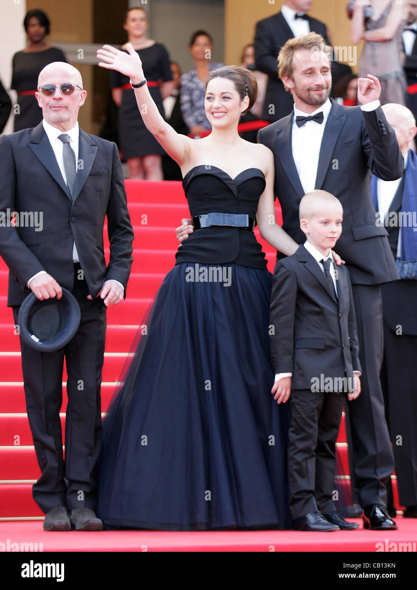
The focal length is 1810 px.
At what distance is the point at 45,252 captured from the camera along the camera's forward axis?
7.59 meters

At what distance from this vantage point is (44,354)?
7504 millimetres

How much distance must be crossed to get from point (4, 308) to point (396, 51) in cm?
399

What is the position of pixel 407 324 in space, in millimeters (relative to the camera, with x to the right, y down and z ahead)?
(1018, 151, 9258)

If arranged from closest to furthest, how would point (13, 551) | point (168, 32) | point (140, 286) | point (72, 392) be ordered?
point (13, 551) < point (72, 392) < point (140, 286) < point (168, 32)

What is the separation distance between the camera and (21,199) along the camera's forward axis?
25.1 ft

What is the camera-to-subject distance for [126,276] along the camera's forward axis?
7.86 m

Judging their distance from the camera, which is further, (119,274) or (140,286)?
(140,286)

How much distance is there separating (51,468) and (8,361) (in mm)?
3664

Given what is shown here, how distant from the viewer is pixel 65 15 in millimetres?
25125

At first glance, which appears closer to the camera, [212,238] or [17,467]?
[212,238]

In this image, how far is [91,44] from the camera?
25.3 metres

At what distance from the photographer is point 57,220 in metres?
7.62

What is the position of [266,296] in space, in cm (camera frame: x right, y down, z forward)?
(25, 1, 795)

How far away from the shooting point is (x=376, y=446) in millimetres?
7687

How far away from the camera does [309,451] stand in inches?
290

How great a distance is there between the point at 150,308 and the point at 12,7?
13.9m

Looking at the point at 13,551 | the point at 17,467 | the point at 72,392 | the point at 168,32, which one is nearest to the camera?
the point at 13,551

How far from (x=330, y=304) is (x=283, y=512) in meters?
0.89

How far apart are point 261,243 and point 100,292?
23.2ft

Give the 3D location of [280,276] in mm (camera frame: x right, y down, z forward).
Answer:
(300, -75, 7531)

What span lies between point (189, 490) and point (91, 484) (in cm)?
48
